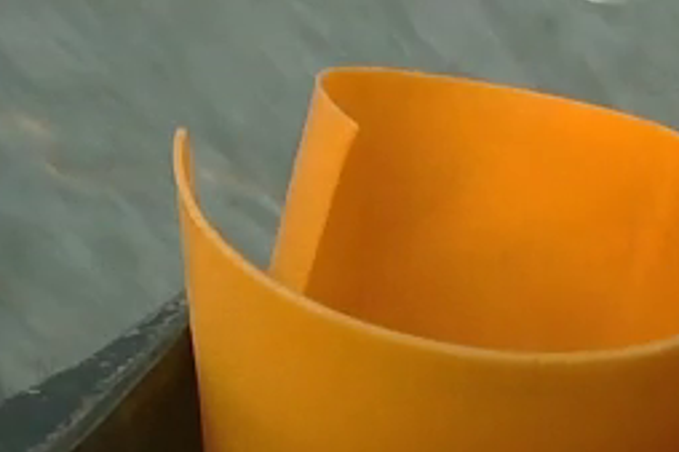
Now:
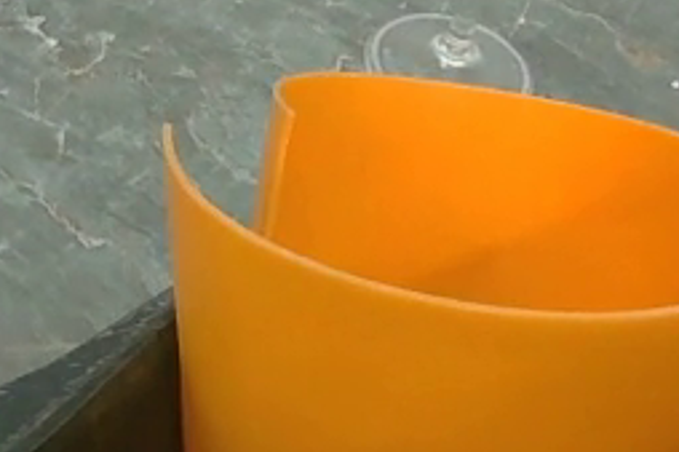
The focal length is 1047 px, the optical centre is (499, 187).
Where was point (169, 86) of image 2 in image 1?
out of view
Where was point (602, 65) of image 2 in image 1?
out of view
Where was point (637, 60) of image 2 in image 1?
out of view
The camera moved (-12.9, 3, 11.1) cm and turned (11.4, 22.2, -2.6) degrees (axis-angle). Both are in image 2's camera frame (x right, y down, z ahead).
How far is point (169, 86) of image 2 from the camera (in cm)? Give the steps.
Match in image 1: out of view, so can't triangulate
Estimated depth: about 36.9 cm
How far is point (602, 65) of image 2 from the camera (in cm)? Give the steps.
Match in image 1: out of view, so can't triangulate
Estimated depth: about 45.1 cm
